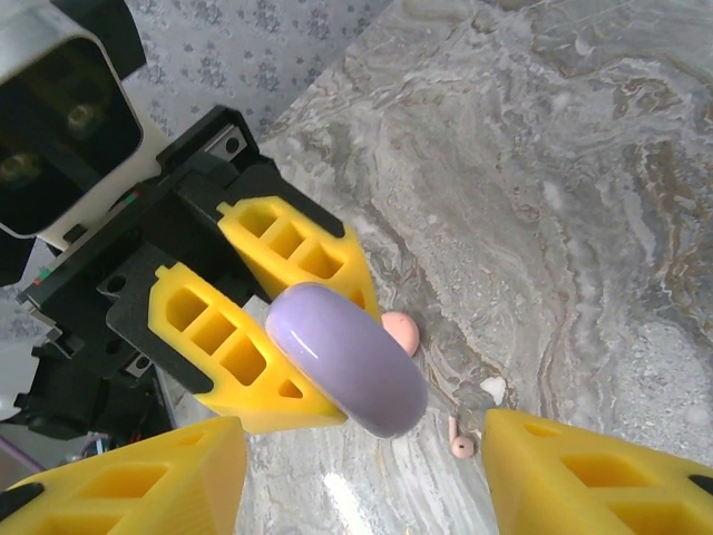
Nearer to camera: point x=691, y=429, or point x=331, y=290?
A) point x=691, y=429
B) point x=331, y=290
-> B
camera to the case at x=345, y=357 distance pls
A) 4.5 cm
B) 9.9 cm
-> B
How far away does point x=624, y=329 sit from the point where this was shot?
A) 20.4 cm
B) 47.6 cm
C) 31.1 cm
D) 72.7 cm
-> C
